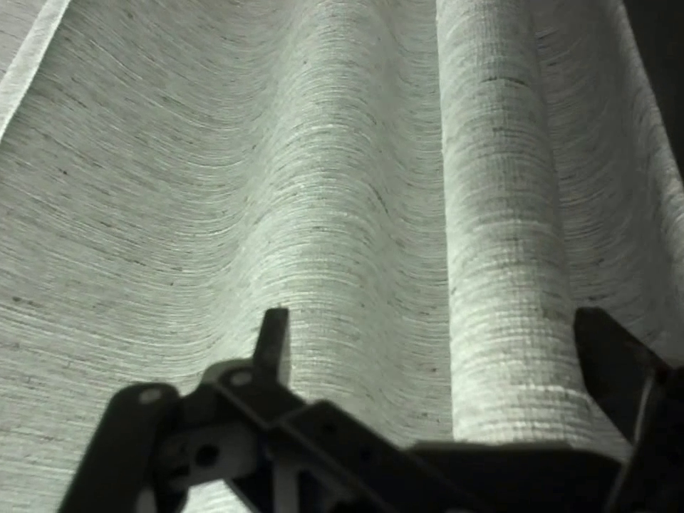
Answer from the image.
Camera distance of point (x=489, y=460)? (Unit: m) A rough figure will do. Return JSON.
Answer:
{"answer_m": 0.09}
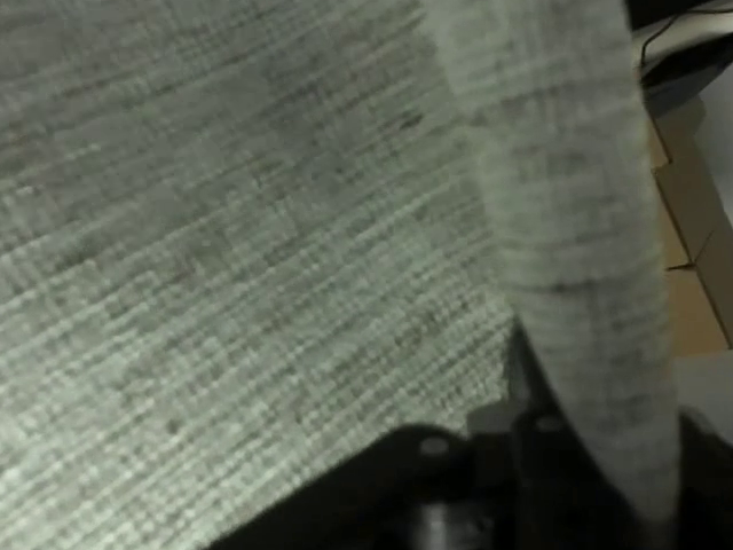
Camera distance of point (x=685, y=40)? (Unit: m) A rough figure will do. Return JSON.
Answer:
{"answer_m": 0.85}
